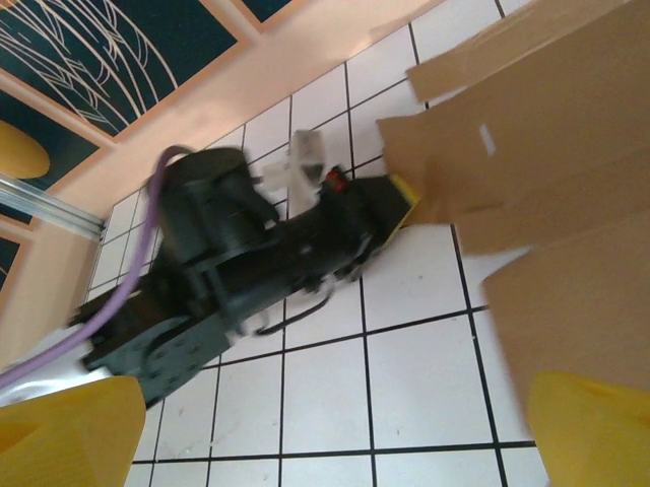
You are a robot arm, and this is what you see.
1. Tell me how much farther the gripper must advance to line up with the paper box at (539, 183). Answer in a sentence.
The forward distance from the fingertips along the tool axis to the paper box at (539, 183) is 0.258 m.
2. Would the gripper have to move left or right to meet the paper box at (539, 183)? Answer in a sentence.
With respect to the fingers, the paper box at (539, 183) is located on the right.
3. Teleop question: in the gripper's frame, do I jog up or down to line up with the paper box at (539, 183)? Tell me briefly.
It's down.
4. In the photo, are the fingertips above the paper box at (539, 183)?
No.
